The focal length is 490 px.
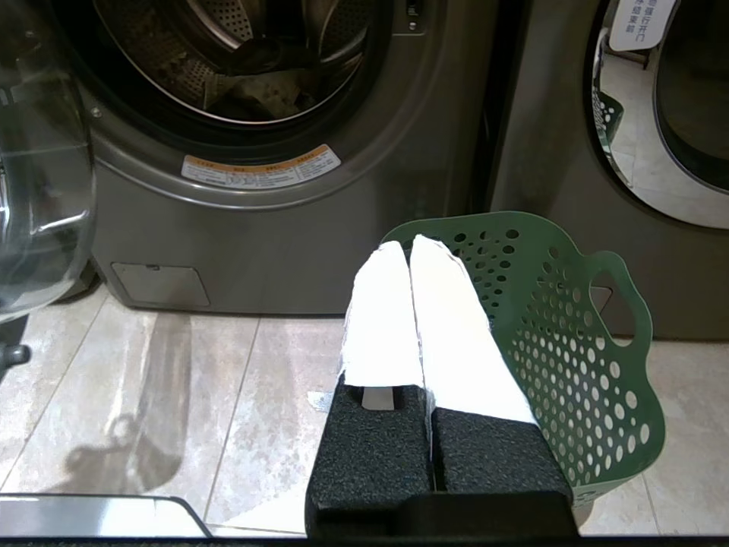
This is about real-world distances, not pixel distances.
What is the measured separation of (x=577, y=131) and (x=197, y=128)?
1.836ft

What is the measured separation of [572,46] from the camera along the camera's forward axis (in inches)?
21.94

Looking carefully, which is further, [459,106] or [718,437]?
[718,437]

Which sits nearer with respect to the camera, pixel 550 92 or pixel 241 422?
pixel 550 92

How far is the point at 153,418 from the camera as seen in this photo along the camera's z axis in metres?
0.849

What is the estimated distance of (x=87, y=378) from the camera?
0.907 m

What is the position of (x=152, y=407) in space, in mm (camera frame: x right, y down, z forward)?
(-376, 237, 865)

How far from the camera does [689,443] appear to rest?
2.638 ft

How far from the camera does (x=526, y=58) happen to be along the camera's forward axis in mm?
586

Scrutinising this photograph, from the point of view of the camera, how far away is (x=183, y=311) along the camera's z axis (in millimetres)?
1009

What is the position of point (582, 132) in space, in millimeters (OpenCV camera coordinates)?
(284, -184, 633)

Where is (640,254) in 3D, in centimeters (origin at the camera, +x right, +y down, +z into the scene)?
(44.0, -3.0, 77.2)

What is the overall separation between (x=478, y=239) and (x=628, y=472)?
36.8cm

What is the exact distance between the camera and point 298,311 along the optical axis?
0.967 m

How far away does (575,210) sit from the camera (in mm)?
726

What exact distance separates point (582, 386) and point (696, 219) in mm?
293

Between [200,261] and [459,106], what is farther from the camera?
[200,261]

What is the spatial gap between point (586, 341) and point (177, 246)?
0.663 metres

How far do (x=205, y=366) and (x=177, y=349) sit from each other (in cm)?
7.5

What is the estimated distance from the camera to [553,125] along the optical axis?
636 millimetres

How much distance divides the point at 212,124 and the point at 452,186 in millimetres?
395
